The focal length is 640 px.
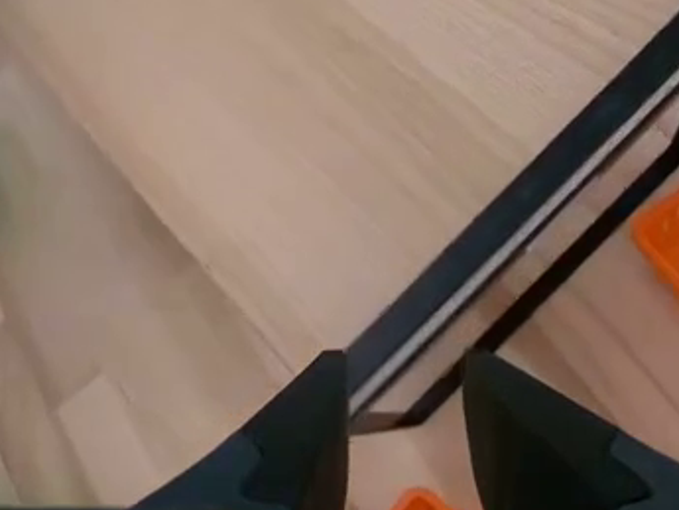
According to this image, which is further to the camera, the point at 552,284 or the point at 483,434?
the point at 552,284

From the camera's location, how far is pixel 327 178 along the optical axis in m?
0.217

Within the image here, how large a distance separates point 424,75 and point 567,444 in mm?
168

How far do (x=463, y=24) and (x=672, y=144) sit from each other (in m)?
0.159

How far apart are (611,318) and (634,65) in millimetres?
184

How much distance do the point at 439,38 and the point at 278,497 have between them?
0.192 m

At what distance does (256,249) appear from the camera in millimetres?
217

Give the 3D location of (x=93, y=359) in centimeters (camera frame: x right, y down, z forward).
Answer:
(-15.8, 6.7, 41.2)

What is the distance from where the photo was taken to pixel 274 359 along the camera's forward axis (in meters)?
0.375

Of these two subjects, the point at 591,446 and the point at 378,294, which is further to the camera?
the point at 378,294

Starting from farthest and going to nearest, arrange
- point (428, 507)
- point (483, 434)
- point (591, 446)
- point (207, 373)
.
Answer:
point (207, 373), point (428, 507), point (483, 434), point (591, 446)

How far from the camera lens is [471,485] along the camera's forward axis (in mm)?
327

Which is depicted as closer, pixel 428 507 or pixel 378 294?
pixel 378 294

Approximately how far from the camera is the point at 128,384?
0.399m

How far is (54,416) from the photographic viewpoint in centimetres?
41.0

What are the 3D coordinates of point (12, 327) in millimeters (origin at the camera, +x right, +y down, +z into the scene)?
(-222, 50, 436)

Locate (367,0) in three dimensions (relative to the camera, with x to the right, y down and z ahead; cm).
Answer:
(1.0, -9.1, 23.0)

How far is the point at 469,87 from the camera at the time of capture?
21.2 centimetres

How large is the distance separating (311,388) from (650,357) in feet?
0.919

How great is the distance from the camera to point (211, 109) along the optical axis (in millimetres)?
236

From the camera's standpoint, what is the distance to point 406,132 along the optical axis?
0.214 m

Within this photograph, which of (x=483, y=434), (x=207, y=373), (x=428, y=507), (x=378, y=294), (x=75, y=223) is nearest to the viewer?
(x=483, y=434)

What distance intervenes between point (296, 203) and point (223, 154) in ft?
0.114
